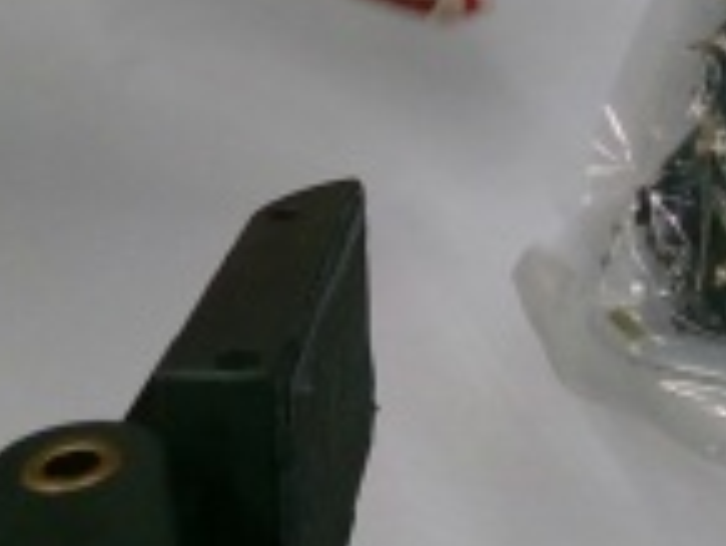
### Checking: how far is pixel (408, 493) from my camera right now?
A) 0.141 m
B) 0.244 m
B

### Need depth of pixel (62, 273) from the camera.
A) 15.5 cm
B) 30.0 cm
B

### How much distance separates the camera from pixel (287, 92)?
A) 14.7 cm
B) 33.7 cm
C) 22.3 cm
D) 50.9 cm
B

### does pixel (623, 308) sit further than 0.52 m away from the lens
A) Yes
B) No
B

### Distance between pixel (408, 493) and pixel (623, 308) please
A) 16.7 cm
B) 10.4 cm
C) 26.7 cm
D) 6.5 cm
D

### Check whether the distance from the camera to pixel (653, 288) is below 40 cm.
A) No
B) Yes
B

